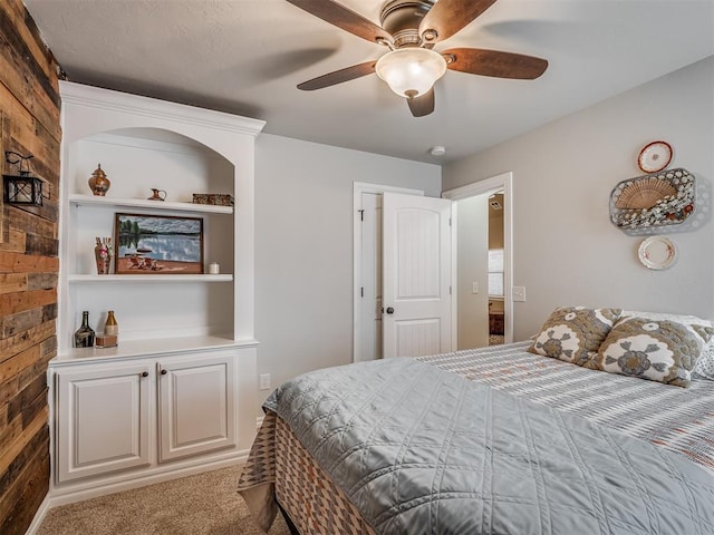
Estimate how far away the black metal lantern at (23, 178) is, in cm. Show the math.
Edges: (19, 152), (19, 206)
Actual size ≈ 22.6 cm
Size in pixels = 206 − 152 = 54 px
Focal length ≈ 370 px
Distance from the camera = focal length × actual size / size in pixels = 370 × 22.6 / 54 = 154.9 cm
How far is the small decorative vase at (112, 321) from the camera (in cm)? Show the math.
Edges: (111, 310), (111, 336)
Actual size ≈ 16.7 cm
Size in pixels = 336 − 310 = 26 px
Distance from the camera = focal length × actual size / size in pixels = 370 × 16.7 / 26 = 237.7 cm
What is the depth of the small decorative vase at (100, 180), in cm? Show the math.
Edges: (99, 163), (99, 196)
Actual size ≈ 20.6 cm
Size in pixels = 196 − 163 = 33 px
Distance from the camera = focal length × actual size / size in pixels = 370 × 20.6 / 33 = 231.0 cm
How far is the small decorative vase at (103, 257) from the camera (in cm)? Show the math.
Edges: (101, 242), (105, 274)
Actual size ≈ 20.8 cm
Size in pixels = √((105 − 101)² + (274 − 242)²) = 32 px
Distance from the camera = focal length × actual size / size in pixels = 370 × 20.8 / 32 = 240.5 cm
